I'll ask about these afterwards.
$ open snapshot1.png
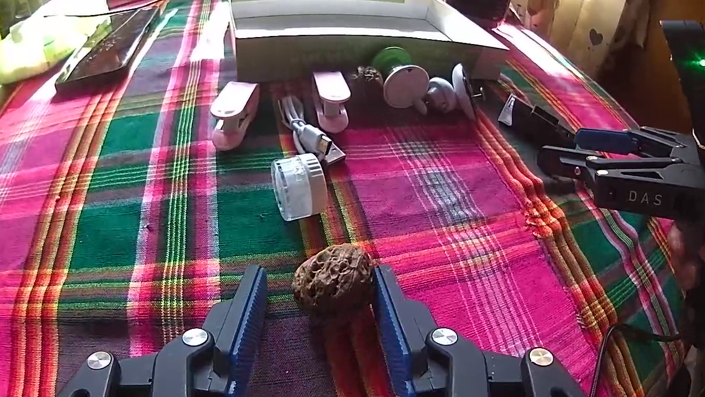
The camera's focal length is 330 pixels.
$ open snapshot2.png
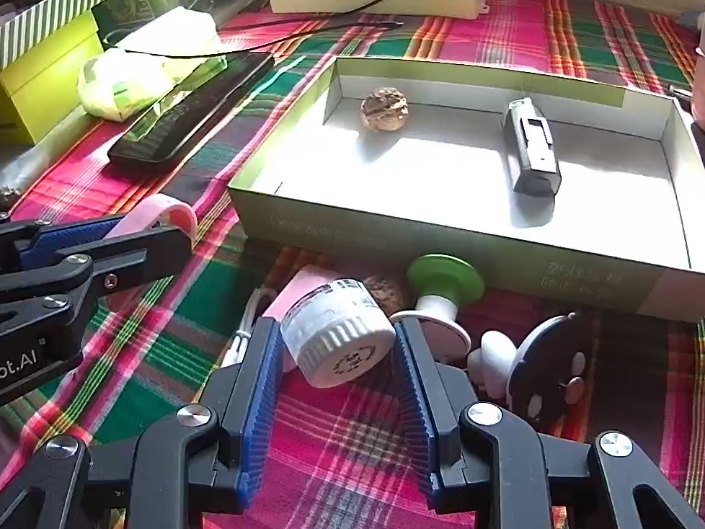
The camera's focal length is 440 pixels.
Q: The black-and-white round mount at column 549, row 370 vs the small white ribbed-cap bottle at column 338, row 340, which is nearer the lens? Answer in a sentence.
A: For the black-and-white round mount at column 549, row 370 versus the small white ribbed-cap bottle at column 338, row 340, closer to the camera is the small white ribbed-cap bottle.
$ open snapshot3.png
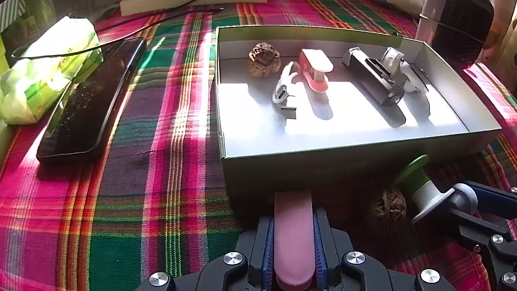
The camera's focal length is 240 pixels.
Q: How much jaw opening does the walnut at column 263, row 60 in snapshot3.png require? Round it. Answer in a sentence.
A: Side to side, the width of the walnut at column 263, row 60 in snapshot3.png is about 3 cm.
